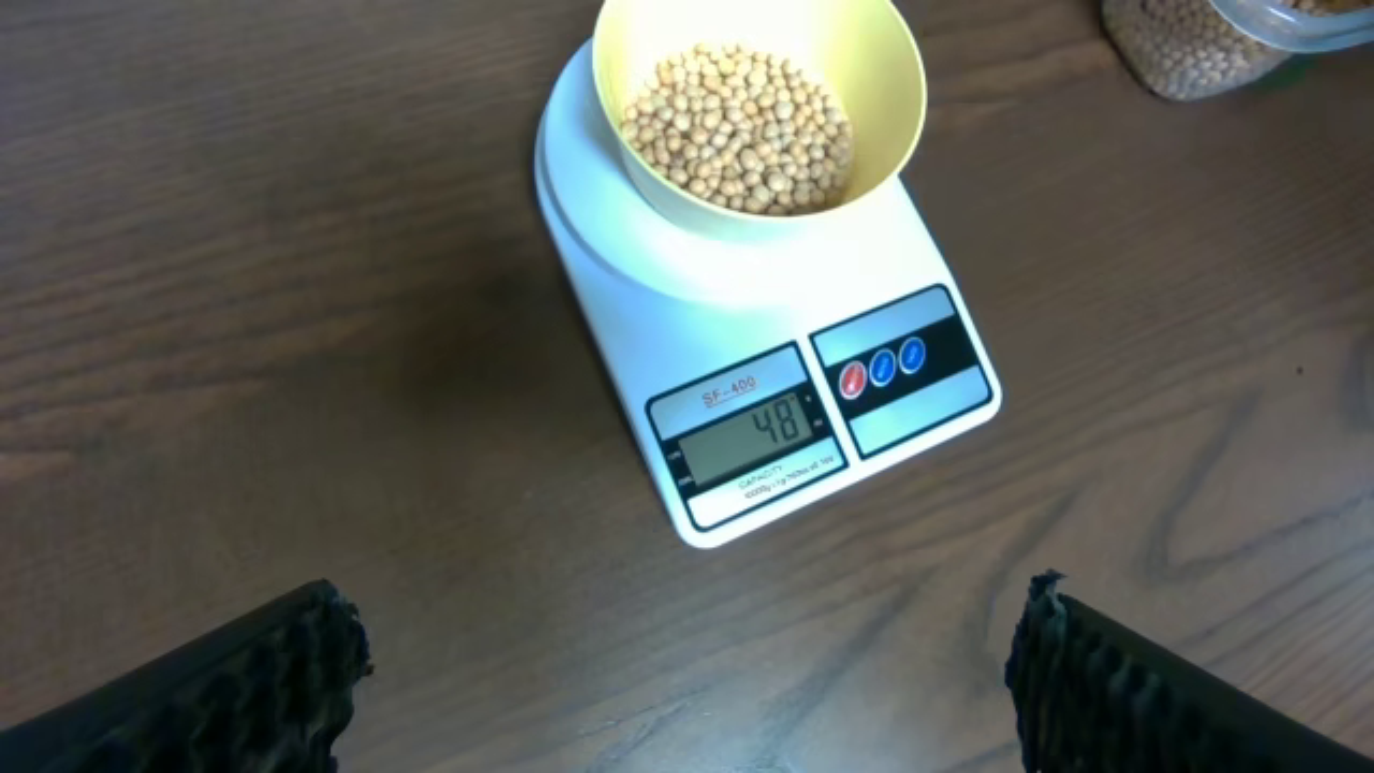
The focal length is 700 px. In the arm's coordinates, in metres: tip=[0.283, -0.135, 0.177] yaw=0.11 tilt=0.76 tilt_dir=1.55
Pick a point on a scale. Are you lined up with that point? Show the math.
Scale: at (795, 353)
Spot straight below the gripper: (629, 612)
Gap right in the image ≈ 0.061 m
Gap up in the image ≈ 0.101 m
Image right, in the arm's axes = (cos(yaw), sin(yaw)) = (cos(0.11), sin(0.11)) = (0.994, 0.110)
Image up, in the arm's axes = (-sin(yaw), cos(yaw)) = (-0.110, 0.994)
Move = gap right × image right + gap up × image up = 0.061 × (0.994, 0.110) + 0.101 × (-0.110, 0.994) = (0.050, 0.107) m
Goal = tip + move = (0.283, -0.135) + (0.050, 0.107) = (0.333, -0.028) m
Length of the move = √(0.050² + 0.107²) = 0.118 m
Lined up (within 0.02 m)? 0.118 ≥ 0.02, so no
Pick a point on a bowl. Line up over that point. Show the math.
Bowl: at (846, 39)
Spot straight below the gripper: (629, 612)
Gap right in the image ≈ 0.073 m
Gap up in the image ≈ 0.216 m
Image right, in the arm's axes = (cos(yaw), sin(yaw)) = (cos(0.11), sin(0.11)) = (0.994, 0.110)
Image up, in the arm's axes = (-sin(yaw), cos(yaw)) = (-0.110, 0.994)
Move = gap right × image right + gap up × image up = 0.073 × (0.994, 0.110) + 0.216 × (-0.110, 0.994) = (0.049, 0.223) m
Goal = tip + move = (0.283, -0.135) + (0.049, 0.223) = (0.332, 0.088) m
Length of the move = √(0.049² + 0.223²) = 0.228 m
Lined up before moving (within 0.02 m)? 0.228 ≥ 0.02, so no
